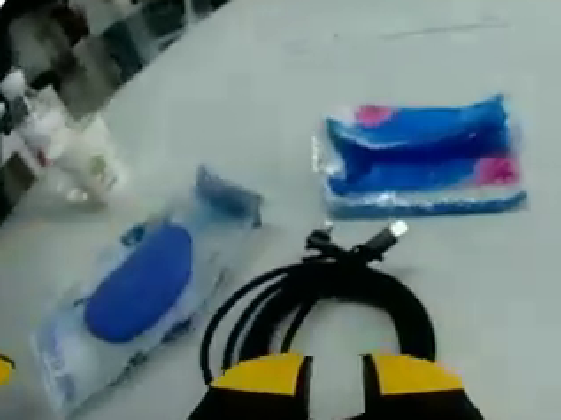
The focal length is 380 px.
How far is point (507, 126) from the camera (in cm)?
21.2
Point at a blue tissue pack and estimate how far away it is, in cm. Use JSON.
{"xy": [386, 162], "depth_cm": 24.7}
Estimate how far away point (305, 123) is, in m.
0.342
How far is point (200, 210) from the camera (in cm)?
27.2
